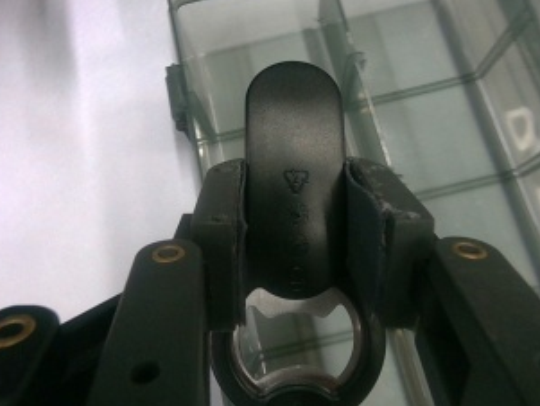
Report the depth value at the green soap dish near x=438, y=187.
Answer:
green soap dish not found
Looking at this photo, what's the depth of point x=411, y=290?
Answer:
about 75 millimetres
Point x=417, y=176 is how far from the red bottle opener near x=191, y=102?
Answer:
no red bottle opener in this image
box visible?
Answer:
yes
